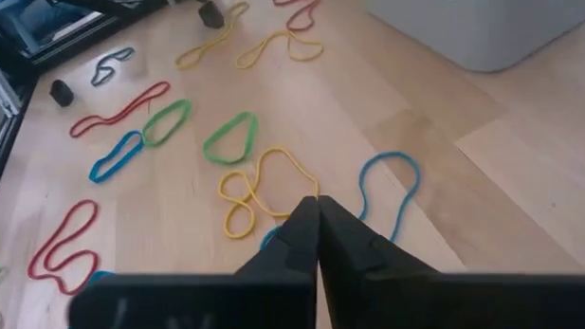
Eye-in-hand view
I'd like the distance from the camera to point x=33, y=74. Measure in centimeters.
57.1 centimeters
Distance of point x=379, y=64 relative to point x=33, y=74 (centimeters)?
64.2 centimeters
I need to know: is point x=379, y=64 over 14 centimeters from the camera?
yes
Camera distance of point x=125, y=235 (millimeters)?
271 millimeters
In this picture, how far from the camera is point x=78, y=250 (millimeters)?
278 millimeters
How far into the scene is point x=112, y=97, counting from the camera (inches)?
17.0 inches
